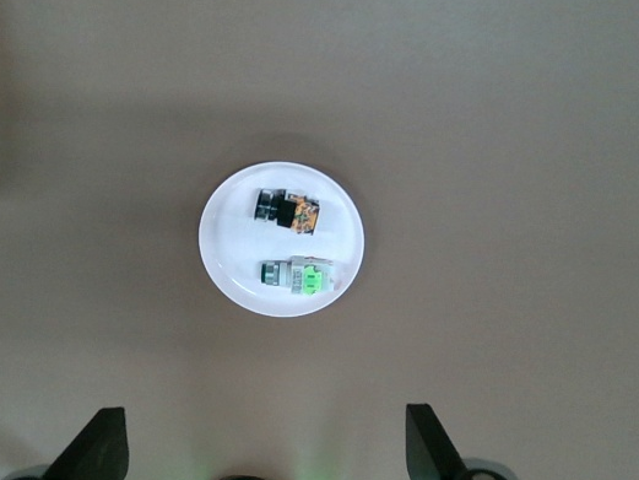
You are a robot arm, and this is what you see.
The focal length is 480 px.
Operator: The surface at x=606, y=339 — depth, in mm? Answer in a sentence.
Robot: In this image, the depth of the surface at x=606, y=339 is roughly 587 millimeters.
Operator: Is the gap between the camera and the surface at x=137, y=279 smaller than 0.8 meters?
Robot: yes
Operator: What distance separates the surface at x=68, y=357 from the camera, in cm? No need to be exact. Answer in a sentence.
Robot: In camera coordinates, the surface at x=68, y=357 has a depth of 61 centimeters.
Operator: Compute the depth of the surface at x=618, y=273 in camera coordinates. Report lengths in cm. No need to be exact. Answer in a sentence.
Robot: Along the camera's viewing axis, the surface at x=618, y=273 is 56 centimeters out.
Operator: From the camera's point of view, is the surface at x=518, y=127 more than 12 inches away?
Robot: yes
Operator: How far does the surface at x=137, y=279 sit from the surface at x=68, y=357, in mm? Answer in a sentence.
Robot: As the crow flies, the surface at x=68, y=357 to the surface at x=137, y=279 is 162 millimeters.
